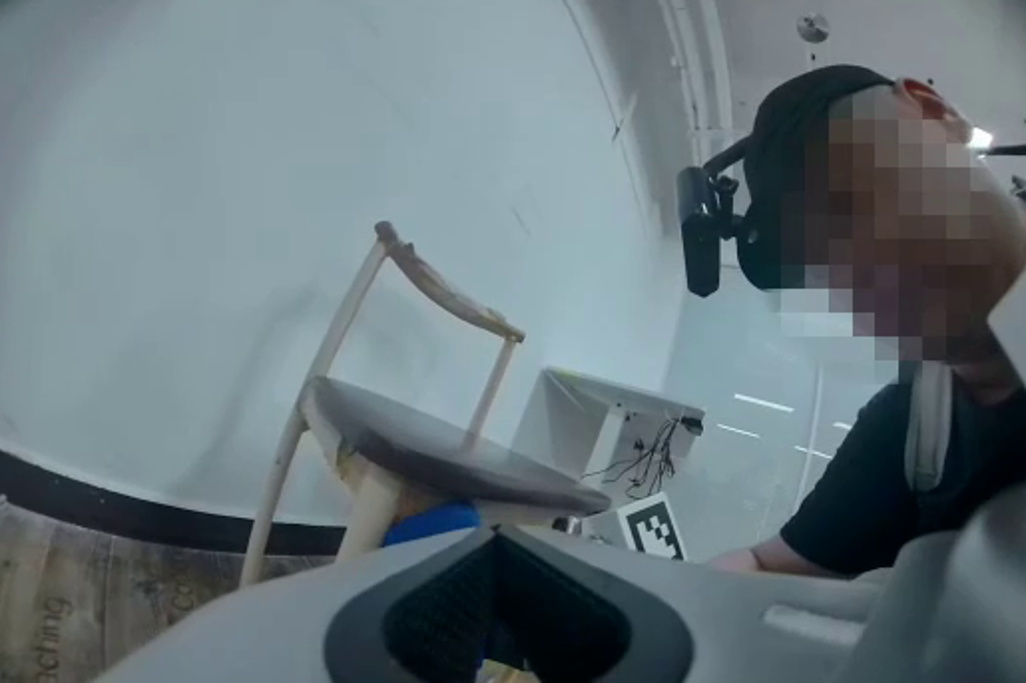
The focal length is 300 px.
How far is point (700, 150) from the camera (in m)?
1.528
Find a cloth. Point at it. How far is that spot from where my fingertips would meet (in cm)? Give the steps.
Where the fingertips would meet: at (507, 523), depth: about 11.0 cm
Cloth: at (435, 522), depth: about 19.2 cm
Forward = object depth - fingertip depth = 19.2 - 11.0 = 8.2 cm
Right of the fingertips: about -4.3 cm
Down from the fingertips: about 4.0 cm
Straight-line distance = sqrt(forward^2 + right^2 + down^2) = sqrt(8.2^2 + (-4.3)^2 + 4.0^2) = 10.1 cm
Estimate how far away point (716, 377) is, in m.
1.862
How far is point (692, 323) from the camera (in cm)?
206.3
